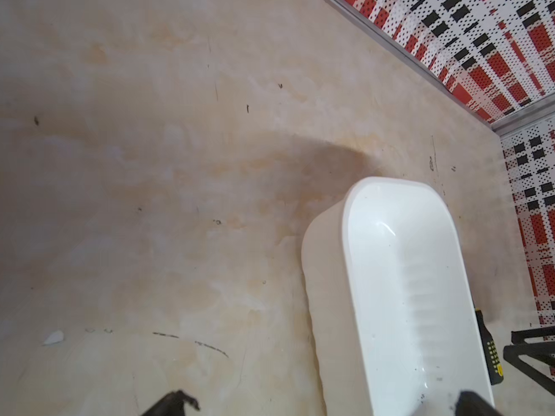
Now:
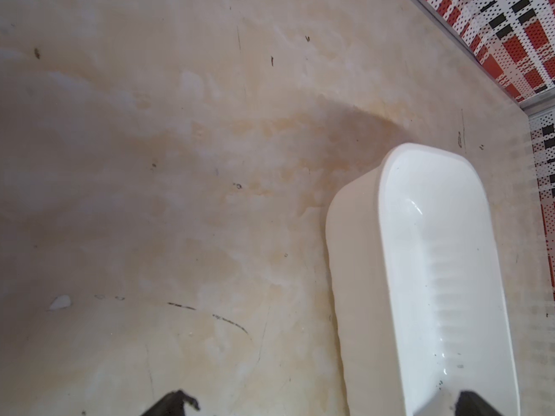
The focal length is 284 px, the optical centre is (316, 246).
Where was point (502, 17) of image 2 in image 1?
[465, 51]
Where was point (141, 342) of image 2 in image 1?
[128, 370]
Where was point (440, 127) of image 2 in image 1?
[411, 153]
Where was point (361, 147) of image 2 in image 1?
[334, 178]
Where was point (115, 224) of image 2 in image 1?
[104, 264]
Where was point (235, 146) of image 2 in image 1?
[214, 187]
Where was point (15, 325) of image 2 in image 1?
[13, 360]
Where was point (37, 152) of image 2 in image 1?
[35, 205]
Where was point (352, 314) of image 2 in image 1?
[326, 334]
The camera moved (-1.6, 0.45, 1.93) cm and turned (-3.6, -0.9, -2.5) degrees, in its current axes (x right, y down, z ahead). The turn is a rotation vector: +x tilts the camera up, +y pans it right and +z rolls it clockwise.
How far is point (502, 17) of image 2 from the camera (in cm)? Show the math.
In image 1: (465, 51)
Lens distortion: small, but non-square pixels can throw off triangulation
Depth ≈ 46.4 cm
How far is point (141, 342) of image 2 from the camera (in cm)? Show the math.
In image 1: (128, 370)
Lens distortion: small, but non-square pixels can throw off triangulation
Depth ≈ 14.1 cm
